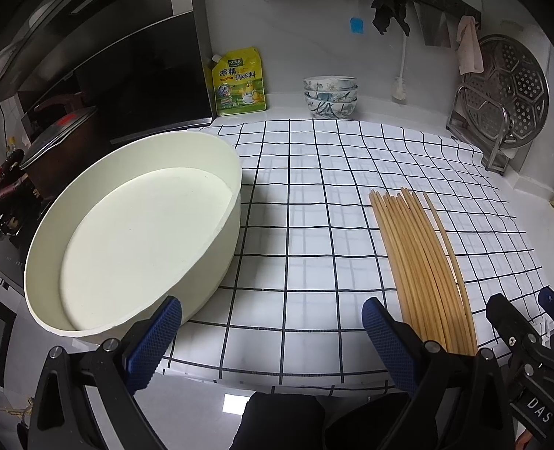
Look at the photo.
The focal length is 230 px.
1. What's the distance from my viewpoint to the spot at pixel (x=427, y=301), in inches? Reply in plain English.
The z-distance from the camera to the spot at pixel (x=427, y=301) is 7 inches.
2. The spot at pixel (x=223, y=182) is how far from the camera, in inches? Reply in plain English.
The spot at pixel (x=223, y=182) appears at a camera distance of 11 inches.
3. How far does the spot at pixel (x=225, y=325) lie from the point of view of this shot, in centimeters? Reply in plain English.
In camera coordinates, the spot at pixel (x=225, y=325) has a depth of 17 centimeters.
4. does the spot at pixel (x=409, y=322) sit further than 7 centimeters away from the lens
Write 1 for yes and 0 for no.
1
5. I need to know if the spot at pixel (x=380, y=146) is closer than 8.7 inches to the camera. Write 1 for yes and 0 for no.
0
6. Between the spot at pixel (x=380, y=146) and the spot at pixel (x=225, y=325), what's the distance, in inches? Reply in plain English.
Taking depth into account, the spot at pixel (x=380, y=146) and the spot at pixel (x=225, y=325) are 15 inches apart.
